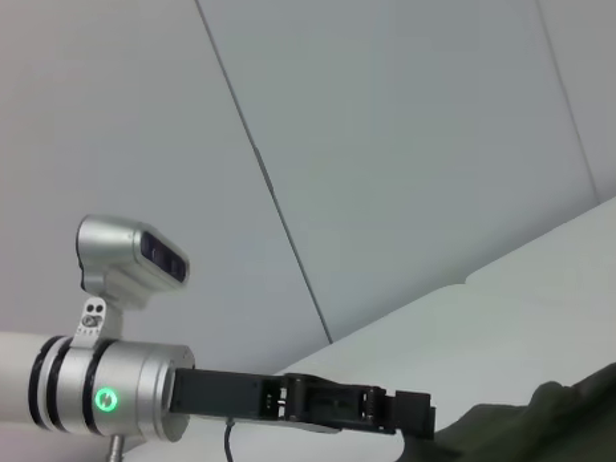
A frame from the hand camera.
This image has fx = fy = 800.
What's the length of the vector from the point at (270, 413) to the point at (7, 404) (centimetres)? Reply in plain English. The distance from the point at (270, 413) to the point at (7, 404) is 14.7 centimetres.
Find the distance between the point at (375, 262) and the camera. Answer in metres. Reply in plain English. The camera sees the point at (375, 262) at a depth of 0.917 metres.
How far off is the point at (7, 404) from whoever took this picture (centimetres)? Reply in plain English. Relative to the camera, the point at (7, 404) sits at a depth of 45.8 centimetres.
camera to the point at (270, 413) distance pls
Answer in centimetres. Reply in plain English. The camera sees the point at (270, 413) at a depth of 45.9 centimetres.
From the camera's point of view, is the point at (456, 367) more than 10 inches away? Yes
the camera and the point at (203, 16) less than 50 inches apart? Yes
